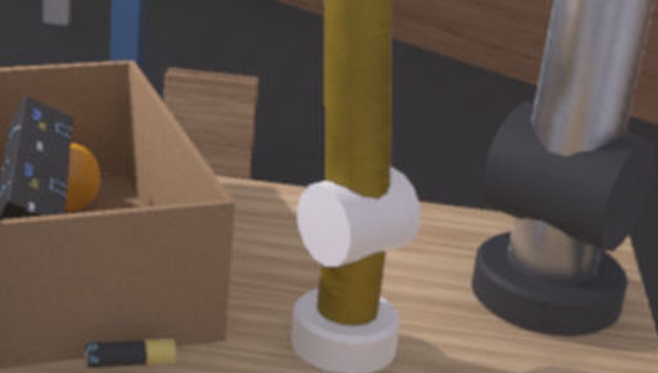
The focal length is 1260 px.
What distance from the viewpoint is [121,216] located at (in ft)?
2.928

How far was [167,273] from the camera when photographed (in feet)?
3.048

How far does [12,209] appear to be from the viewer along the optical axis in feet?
3.052

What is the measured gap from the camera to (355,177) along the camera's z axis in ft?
2.959

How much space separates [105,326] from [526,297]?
33.4 centimetres

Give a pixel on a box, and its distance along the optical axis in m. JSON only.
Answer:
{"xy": [34, 163], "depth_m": 0.995}

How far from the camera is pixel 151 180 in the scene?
1120 millimetres

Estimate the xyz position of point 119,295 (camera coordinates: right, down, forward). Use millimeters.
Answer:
(-154, 81, 921)

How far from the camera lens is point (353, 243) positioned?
0.897 metres

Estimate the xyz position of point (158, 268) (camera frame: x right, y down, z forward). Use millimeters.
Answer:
(-125, 61, 924)

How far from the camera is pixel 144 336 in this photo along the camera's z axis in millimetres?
946

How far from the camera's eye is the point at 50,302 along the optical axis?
0.901 m
